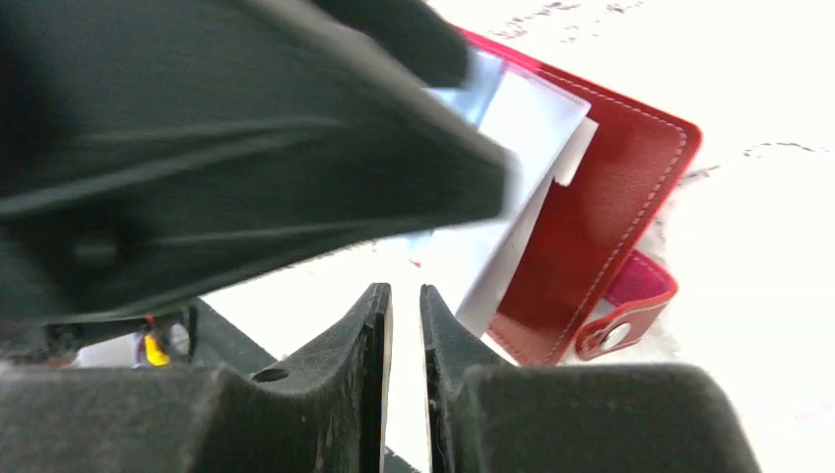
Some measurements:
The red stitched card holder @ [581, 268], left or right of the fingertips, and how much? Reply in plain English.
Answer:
About 6.1 cm to the right, I think.
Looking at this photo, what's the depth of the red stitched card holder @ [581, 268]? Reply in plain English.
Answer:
I'd estimate 14.6 cm.
